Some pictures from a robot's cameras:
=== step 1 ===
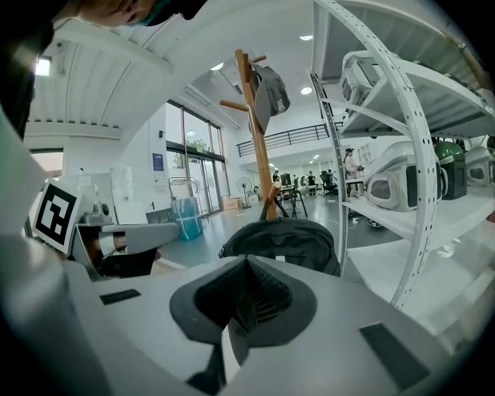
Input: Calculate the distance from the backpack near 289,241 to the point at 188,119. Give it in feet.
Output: 18 ft
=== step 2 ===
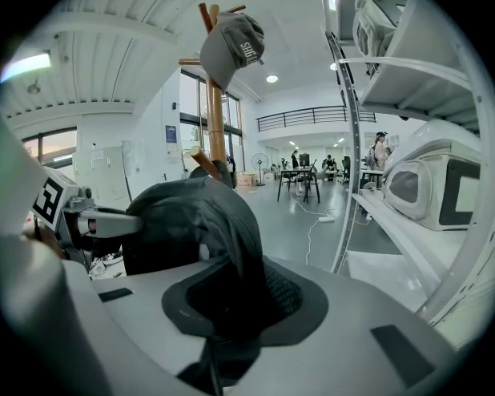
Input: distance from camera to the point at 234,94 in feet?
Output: 15 ft
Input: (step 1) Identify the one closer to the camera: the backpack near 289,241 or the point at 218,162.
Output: the backpack near 289,241
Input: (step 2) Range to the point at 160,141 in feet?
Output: 8 ft
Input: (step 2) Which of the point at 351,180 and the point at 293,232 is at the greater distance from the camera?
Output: the point at 293,232
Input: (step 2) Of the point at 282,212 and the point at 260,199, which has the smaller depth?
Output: the point at 282,212
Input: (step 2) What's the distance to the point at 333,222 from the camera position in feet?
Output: 5 ft
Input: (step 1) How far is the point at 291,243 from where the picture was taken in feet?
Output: 1 ft
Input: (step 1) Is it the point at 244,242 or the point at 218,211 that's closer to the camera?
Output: the point at 244,242
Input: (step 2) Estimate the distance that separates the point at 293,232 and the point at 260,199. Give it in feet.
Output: 5 ft
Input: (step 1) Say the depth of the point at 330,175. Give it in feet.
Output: 14 ft
